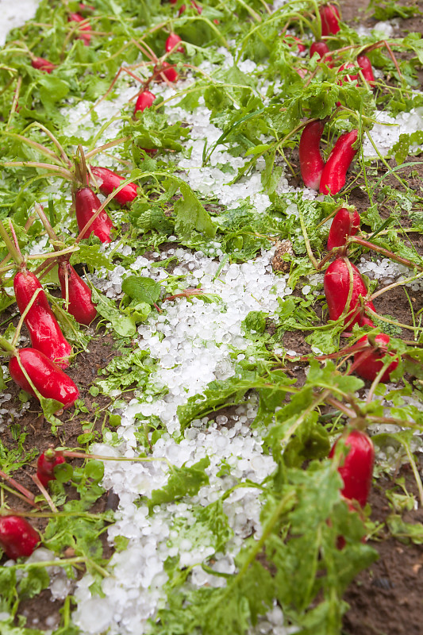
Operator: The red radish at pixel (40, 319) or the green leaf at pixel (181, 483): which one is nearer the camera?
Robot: The green leaf.
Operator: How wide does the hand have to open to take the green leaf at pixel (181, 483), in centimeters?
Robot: Approx. 1.6 cm.
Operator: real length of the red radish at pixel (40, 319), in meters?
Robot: Approx. 0.057 m.
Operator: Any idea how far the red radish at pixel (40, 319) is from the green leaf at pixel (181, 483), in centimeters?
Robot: Approx. 12.0 cm.
